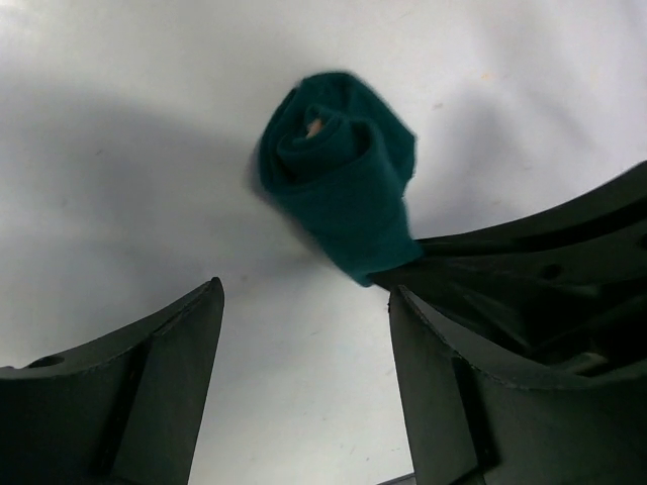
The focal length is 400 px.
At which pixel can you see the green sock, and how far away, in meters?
(339, 187), 0.155 meters

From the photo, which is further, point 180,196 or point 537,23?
point 537,23

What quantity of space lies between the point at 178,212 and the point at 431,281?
11.8 cm

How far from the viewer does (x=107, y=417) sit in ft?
0.228

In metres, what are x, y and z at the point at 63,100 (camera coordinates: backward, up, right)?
(-0.126, 0.047, -0.083)

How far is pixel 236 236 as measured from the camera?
6.99 inches

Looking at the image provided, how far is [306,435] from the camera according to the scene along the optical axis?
25.4cm

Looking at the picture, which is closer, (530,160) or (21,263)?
(21,263)

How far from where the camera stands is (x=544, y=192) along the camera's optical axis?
1.076 ft

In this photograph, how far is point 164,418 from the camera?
9.4 centimetres

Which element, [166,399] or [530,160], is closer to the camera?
[166,399]

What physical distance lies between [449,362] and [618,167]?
1.432 feet

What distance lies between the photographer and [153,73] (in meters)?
0.138

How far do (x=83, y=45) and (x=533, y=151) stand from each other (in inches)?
11.49

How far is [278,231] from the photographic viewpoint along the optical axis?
0.623 ft

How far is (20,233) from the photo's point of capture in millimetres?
131

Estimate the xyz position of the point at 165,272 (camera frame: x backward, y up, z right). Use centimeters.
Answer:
(-16.4, -1.1, -6.5)

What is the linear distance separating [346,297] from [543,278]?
0.352ft
